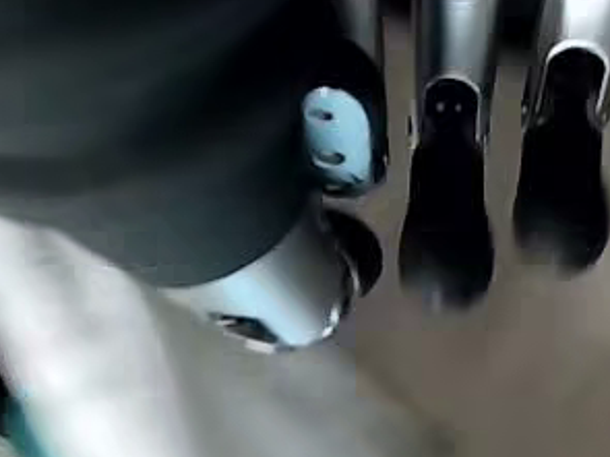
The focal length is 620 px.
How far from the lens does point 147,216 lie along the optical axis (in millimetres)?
80

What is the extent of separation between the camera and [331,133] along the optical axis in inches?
3.66

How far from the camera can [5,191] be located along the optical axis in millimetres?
76

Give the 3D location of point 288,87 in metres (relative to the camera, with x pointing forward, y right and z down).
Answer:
(0.079, -0.002, -0.017)

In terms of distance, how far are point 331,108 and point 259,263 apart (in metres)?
0.025

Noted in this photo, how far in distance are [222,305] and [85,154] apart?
0.116 feet

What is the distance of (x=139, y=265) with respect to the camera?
89 mm

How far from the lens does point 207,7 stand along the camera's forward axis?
6.4 centimetres

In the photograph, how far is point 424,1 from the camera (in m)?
0.112

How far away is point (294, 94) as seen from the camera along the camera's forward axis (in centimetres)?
8.1

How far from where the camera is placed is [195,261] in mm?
90

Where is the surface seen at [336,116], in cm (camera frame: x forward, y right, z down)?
(9.1, 0.5, -1.6)

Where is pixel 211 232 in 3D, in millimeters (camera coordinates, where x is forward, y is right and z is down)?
(86, -12, 1)

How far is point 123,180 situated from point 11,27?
0.021 m

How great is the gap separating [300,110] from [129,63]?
2.6 cm

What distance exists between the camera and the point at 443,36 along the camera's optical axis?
0.372ft
